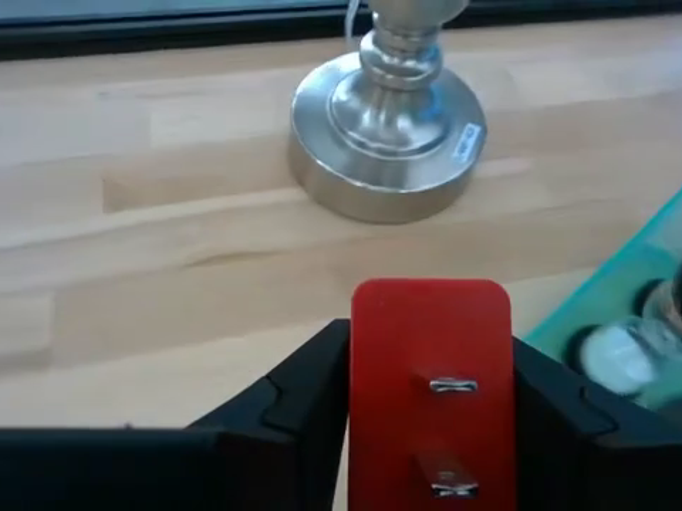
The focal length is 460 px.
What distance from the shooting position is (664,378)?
247 millimetres

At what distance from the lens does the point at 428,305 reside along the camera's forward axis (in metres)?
0.080

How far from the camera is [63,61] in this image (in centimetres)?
34.6

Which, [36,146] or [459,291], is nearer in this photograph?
[459,291]

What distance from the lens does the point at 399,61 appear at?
0.797 ft

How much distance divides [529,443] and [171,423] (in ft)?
0.659

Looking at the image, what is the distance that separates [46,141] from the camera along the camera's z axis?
30.9cm

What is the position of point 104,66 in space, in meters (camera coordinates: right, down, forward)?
(-0.174, -0.140, 0.347)

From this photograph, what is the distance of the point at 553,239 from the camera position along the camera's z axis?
295 millimetres

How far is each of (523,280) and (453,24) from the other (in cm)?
24.4

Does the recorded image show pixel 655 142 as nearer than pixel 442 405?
No

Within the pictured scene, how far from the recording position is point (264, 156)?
31.5 cm

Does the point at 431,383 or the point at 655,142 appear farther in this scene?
the point at 655,142

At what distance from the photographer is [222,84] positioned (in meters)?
0.346

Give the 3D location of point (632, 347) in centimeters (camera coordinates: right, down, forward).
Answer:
(15.5, 4.9, 23.3)

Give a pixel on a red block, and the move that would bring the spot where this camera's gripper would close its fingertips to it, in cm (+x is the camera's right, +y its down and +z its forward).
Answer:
(432, 386), offset (-0.1, 0.2, -3.3)

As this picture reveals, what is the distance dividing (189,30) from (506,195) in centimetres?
26.7

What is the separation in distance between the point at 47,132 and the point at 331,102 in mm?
190
